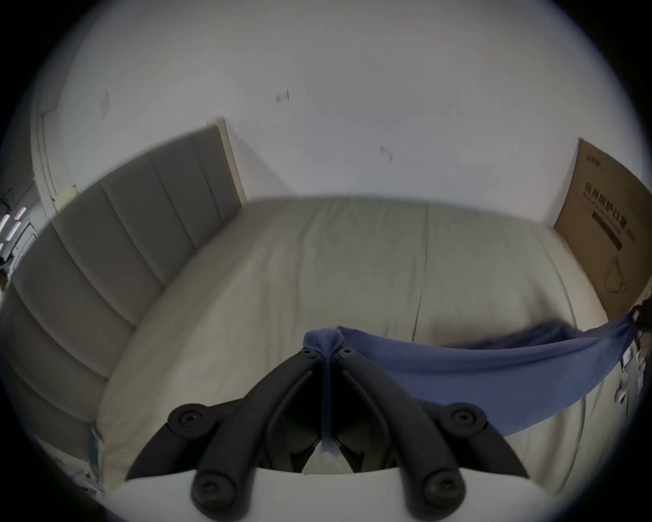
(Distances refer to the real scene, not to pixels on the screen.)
The segment joining pixel <212, 126> and pixel <288, 260> has a length of 57 cm.
The z-distance from the camera to pixel <189, 358> is 26 cm.
The camera is separated from pixel <301, 270> by 40 cm.
Measured from the camera, the farther of pixel <474, 188> and pixel <328, 96> is pixel <474, 188>.
